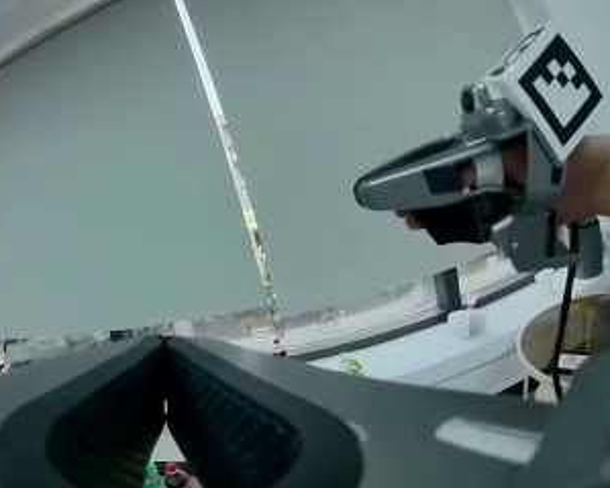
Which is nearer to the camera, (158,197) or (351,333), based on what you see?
(158,197)

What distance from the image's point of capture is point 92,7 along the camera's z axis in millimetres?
1124

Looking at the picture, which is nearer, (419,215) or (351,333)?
(419,215)

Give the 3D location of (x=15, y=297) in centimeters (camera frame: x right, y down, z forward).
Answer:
(-163.5, 40.3, 128.1)

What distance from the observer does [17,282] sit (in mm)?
1273

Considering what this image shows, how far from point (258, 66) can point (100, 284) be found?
1.372 meters

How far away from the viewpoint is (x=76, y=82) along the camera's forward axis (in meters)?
1.194

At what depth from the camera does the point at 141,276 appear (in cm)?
136.7

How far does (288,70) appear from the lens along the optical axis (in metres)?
1.356

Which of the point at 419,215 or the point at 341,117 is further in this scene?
the point at 341,117

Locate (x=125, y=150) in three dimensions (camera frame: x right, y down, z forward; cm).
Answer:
(-85.7, -46.0, 128.3)

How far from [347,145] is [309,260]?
0.543 meters

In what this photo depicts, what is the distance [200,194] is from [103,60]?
0.951 metres

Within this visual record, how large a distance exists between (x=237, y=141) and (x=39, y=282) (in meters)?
1.366

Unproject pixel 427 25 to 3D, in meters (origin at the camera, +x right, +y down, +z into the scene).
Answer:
(0.709, -1.043, 1.427)

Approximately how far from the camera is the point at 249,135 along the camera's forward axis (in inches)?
53.70

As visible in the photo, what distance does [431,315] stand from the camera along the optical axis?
1.704m

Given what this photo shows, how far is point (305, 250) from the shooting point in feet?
4.769

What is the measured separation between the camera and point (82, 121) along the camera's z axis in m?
1.229

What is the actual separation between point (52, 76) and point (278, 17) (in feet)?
4.369

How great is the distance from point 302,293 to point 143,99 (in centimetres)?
122.5
